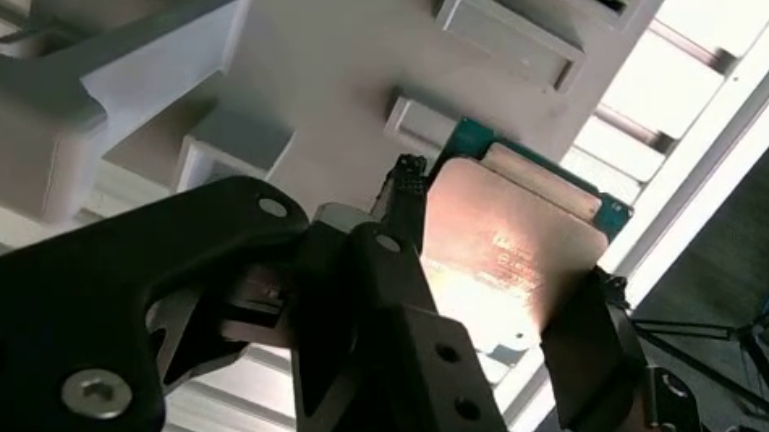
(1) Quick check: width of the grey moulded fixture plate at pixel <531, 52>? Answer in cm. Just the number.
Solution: 1.8
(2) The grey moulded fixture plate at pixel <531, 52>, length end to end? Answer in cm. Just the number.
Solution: 5.8
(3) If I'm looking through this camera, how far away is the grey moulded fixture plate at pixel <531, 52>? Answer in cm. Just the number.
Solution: 24.6
